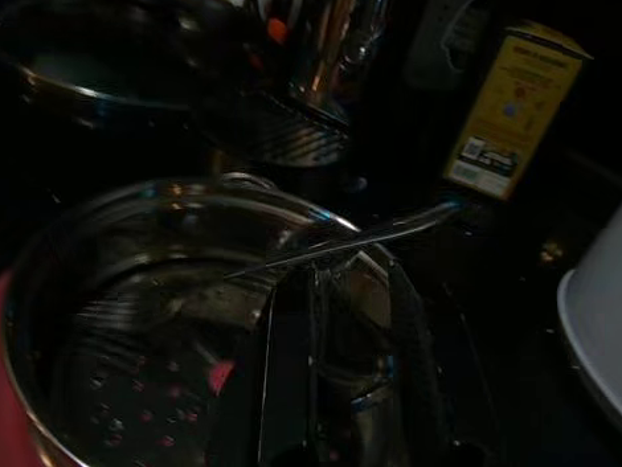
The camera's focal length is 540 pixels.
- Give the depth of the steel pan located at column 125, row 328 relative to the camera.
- 22.2 cm
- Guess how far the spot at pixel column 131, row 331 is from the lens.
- 22.0 cm
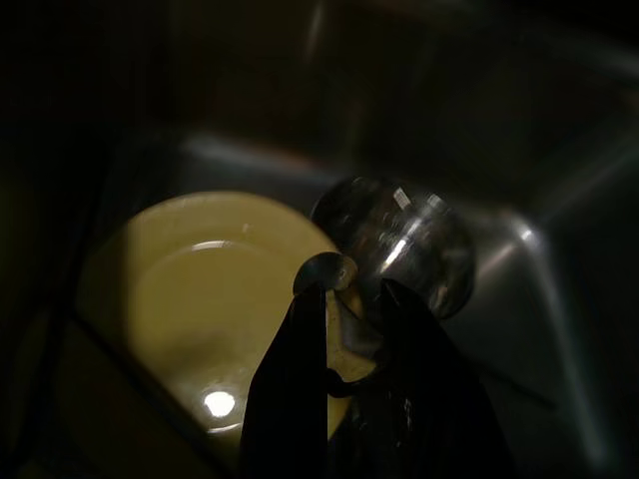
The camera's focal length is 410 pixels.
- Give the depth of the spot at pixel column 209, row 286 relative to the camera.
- 26.2 cm
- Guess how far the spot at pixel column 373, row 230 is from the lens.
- 34.8 cm
